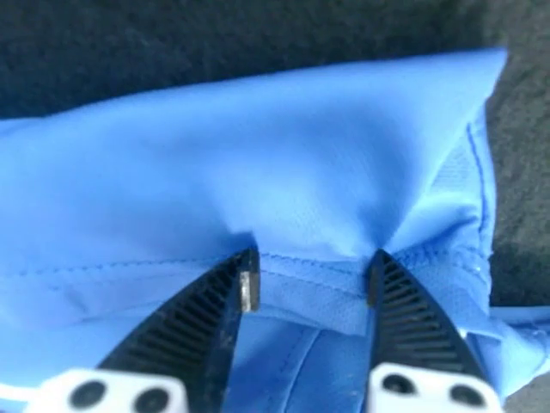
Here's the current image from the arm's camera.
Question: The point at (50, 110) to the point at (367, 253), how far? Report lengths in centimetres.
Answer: 9.9 cm.

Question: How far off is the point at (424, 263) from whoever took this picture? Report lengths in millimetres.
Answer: 120 mm.

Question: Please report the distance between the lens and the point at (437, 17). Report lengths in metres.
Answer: 0.088 m.

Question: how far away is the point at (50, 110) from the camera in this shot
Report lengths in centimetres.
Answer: 10.3 cm.

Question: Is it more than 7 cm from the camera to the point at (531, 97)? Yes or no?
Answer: Yes.

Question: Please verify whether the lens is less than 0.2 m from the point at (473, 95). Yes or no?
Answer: Yes.

